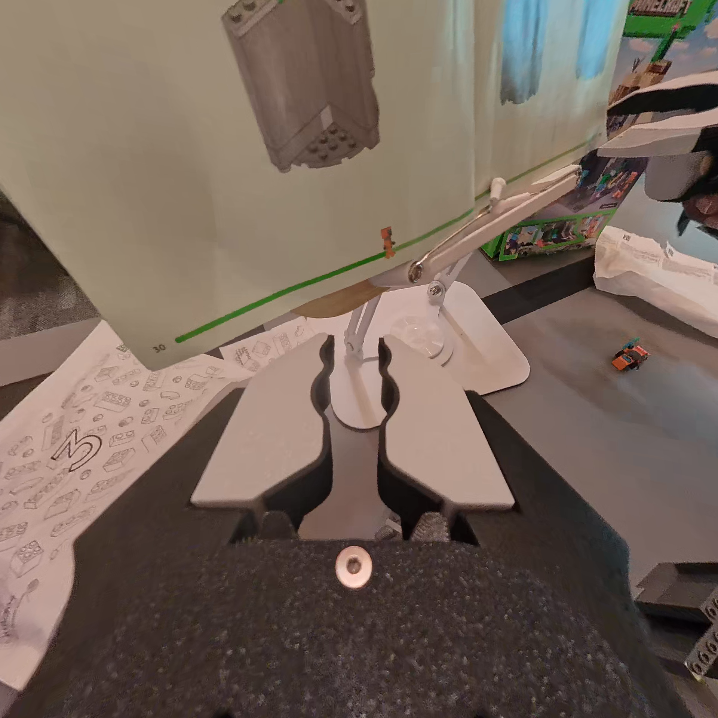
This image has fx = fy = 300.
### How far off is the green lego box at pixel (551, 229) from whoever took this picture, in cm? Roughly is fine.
43

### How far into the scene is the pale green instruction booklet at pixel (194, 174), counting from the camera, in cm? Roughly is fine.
10

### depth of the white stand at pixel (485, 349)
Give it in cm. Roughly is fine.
35

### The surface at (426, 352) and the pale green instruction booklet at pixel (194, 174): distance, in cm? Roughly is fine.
27

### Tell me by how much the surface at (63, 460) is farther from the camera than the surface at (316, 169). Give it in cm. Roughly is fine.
11

